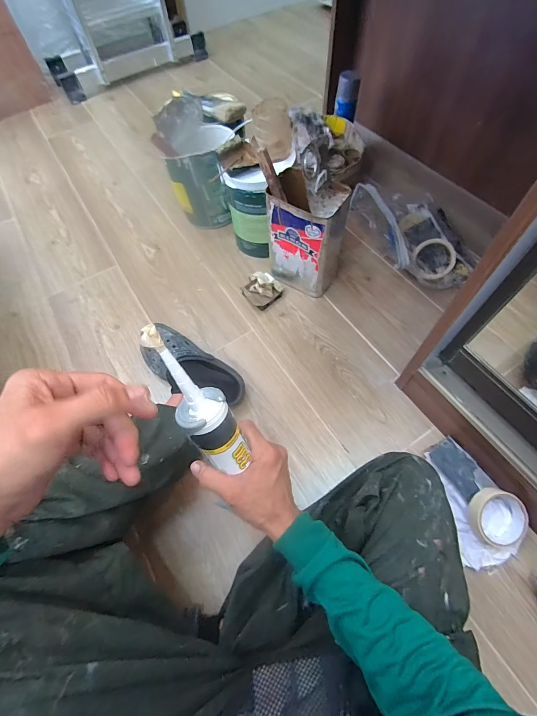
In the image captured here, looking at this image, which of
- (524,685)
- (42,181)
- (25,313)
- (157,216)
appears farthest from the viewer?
(42,181)

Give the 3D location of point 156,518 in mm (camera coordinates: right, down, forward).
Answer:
(-208, 298, 600)

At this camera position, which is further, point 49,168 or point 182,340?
point 49,168

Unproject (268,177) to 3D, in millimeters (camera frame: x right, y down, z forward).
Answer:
(1, -358, 641)

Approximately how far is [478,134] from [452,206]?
0.181 meters

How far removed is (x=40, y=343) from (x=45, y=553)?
1.888ft

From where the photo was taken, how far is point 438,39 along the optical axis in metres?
0.825

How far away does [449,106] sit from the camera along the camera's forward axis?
885 mm

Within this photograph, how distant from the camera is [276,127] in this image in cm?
68.9

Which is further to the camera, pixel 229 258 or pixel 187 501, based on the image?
pixel 229 258

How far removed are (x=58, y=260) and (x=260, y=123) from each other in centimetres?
67.0

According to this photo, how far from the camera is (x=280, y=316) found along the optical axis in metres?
0.791

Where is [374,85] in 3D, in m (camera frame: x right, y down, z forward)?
(0.330, -0.854, 1.011)

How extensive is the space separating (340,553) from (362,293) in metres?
0.607

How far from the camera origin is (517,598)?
1.702 ft

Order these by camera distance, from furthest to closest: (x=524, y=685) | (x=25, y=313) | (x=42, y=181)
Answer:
1. (x=42, y=181)
2. (x=25, y=313)
3. (x=524, y=685)

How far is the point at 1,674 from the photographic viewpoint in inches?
12.28

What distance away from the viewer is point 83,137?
1.231 metres

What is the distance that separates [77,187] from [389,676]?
1.398 m

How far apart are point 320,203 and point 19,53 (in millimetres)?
1453

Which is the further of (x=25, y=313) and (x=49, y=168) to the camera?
(x=49, y=168)

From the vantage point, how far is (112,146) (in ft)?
3.925

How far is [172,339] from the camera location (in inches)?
26.29
